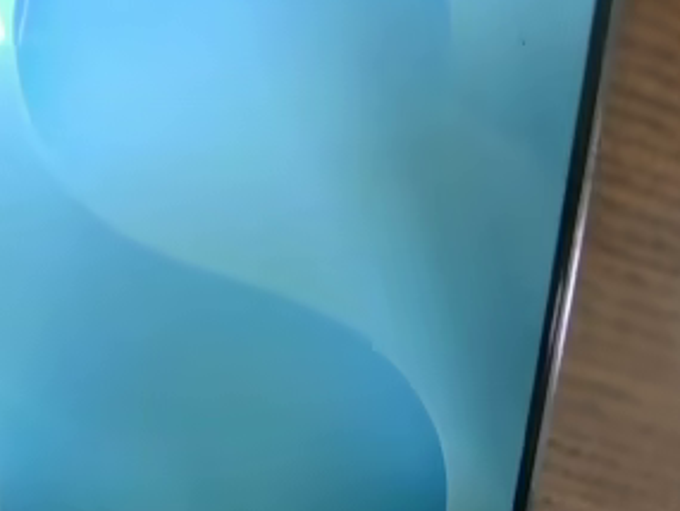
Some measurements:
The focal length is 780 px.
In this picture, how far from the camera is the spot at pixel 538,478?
~97 mm

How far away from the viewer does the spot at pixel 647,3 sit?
~87 mm

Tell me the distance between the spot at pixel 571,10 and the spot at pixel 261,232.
~36 mm

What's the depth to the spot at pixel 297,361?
~81 mm

